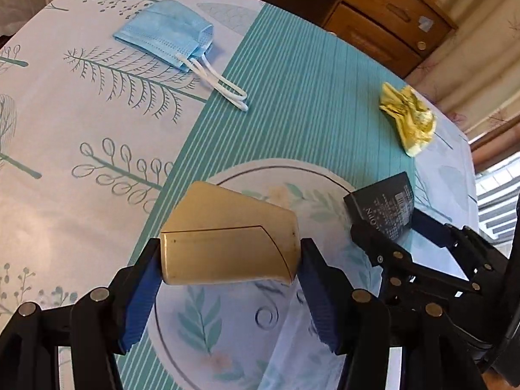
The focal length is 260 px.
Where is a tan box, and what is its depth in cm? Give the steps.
Location: (228, 239)
Edges: (160, 233), (298, 232)
Span in the image = √((298 - 160)² + (233 - 232)²) = 138 px
Real span ≈ 5.8 cm
Depth = focal length · real span / span in the image = 260 · 5.8 / 138 = 10.9 cm
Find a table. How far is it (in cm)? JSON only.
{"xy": [27, 213], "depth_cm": 14.4}
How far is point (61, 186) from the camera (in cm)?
15.7
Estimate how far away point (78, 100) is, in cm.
18.2
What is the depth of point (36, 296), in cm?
12.7
